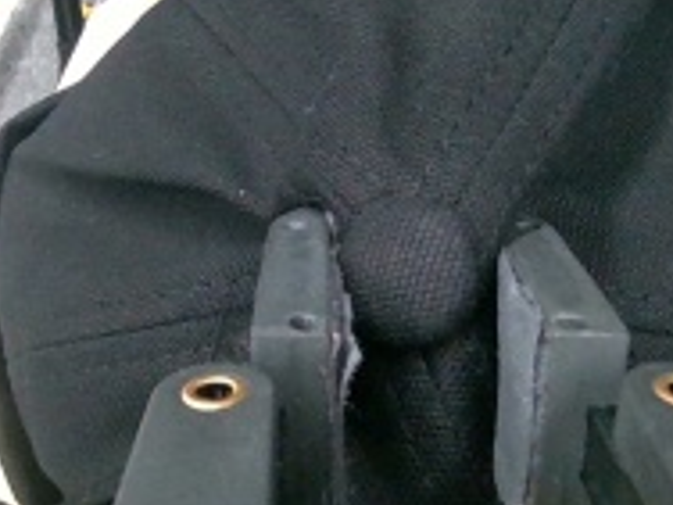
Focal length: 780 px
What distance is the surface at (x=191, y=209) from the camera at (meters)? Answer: The camera is 0.121 meters from the surface at (x=191, y=209).
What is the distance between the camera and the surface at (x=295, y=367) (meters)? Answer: Close to 0.080 meters.
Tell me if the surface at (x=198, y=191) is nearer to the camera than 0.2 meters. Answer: Yep.
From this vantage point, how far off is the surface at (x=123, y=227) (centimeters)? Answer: Close to 12.3 centimeters.
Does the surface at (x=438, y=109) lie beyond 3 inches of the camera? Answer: Yep.
